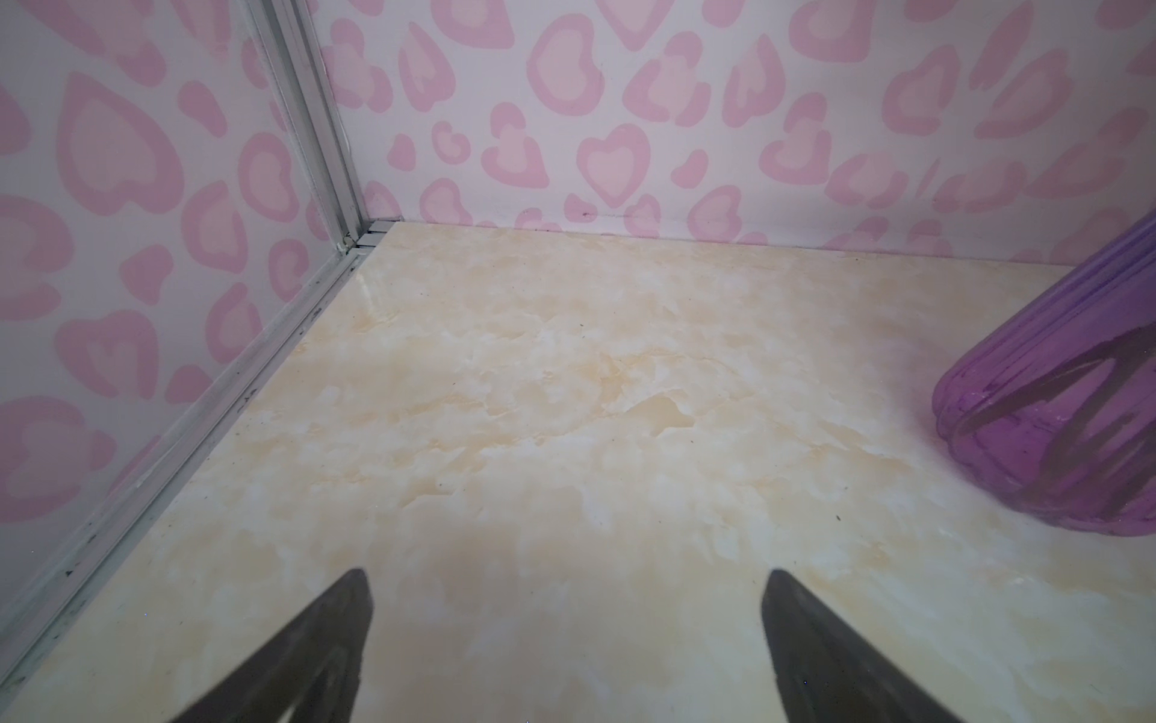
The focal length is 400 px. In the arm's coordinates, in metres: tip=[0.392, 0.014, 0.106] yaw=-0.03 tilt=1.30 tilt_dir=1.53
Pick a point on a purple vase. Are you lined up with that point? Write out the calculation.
Purple vase: at (1017, 438)
Going straight down, the gripper lands at: (553, 696)
Error right in the picture ≈ 0.234 m
Error up in the picture ≈ 0.088 m
Picture right, in the arm's axes = (cos(yaw), sin(yaw)) = (cos(-0.03), sin(-0.03)) = (1.000, -0.030)
Picture up, in the arm's axes = (-sin(yaw), cos(yaw)) = (0.030, 1.000)
Move = error right × picture right + error up × picture up = 0.234 × (1.000, -0.030) + 0.088 × (0.030, 1.000) = (0.237, 0.081) m
Goal = tip + move = (0.392, 0.014) + (0.237, 0.081) = (0.629, 0.095) m
Length of the move = √(0.237² + 0.081²) = 0.250 m
Lined up (within 0.02 m)? 0.250 ≥ 0.02, so no
